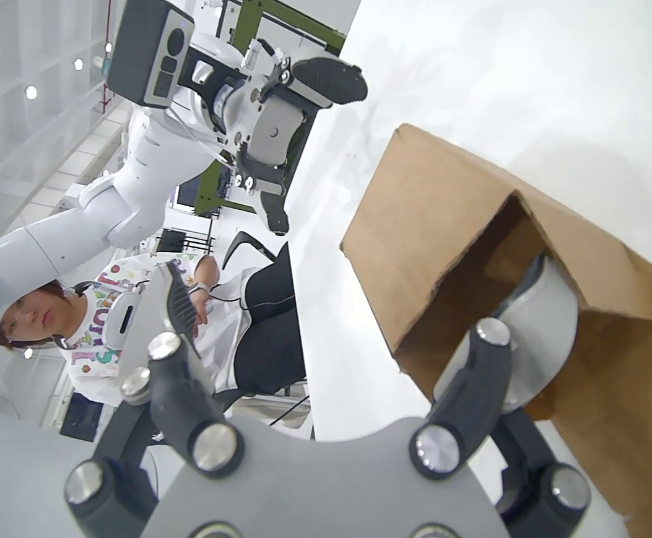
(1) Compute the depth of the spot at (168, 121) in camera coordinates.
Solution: 340 mm.
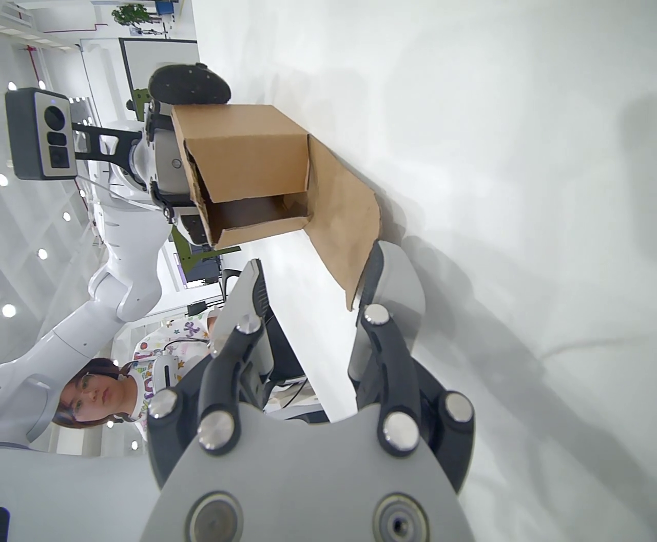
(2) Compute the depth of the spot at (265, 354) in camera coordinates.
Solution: 86 mm.
